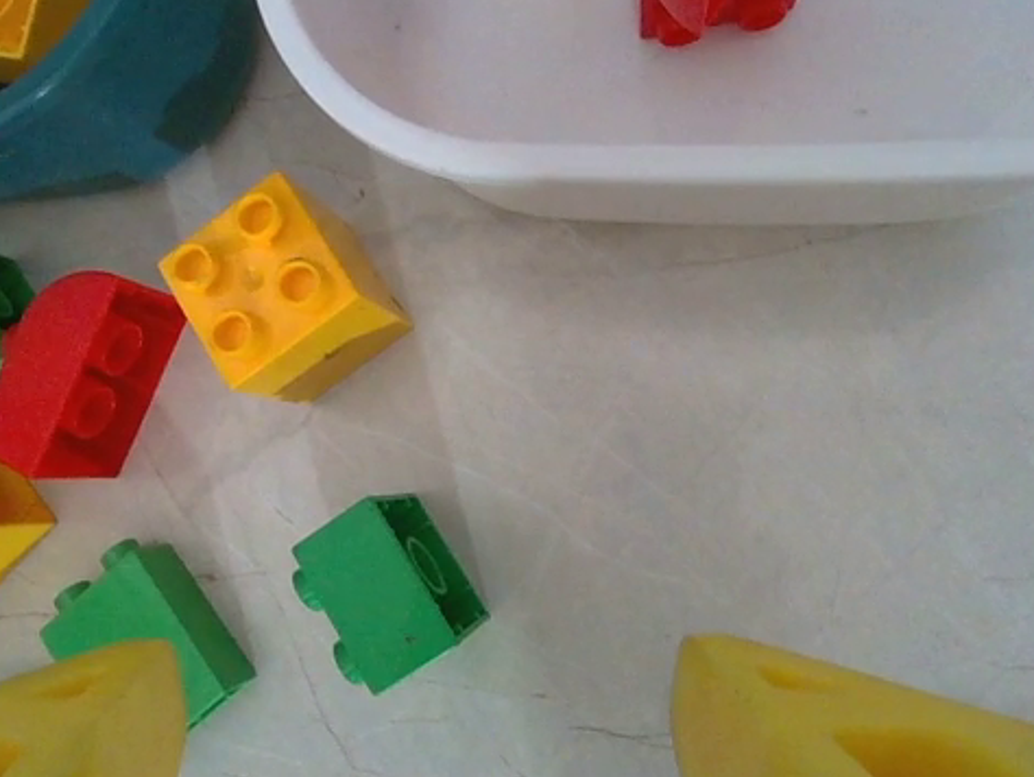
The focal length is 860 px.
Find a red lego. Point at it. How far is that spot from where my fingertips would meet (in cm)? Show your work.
Where the fingertips would meet: pixel (424, 684), depth ≈ 9.3 cm
Red lego: pixel (64, 407), depth ≈ 18.3 cm
Forward = object depth − fingertip depth = 18.3 − 9.3 = 9.0 cm
Right of the fingertips ≈ -7.6 cm
Down from the fingertips ≈ -2.5 cm
Total distance = √(forward² + right² + down²) = √(9.0² + (-7.6)² + (-2.5)²) = 12.0 cm
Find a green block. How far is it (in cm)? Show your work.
Position in the image: (380, 570)
Edges: (337, 518), (427, 660)
Span in the image = √((427 − 337)² + (660 − 518)²) = 168 px
Real span ≈ 3.1 cm
Distance from the camera = focal length × real span / span in the image = 860 × 3.1 / 168 = 15.9 cm
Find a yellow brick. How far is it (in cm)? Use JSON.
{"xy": [286, 304], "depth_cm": 16.0}
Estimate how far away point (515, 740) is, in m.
0.178
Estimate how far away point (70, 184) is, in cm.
20.1
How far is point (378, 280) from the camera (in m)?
0.189
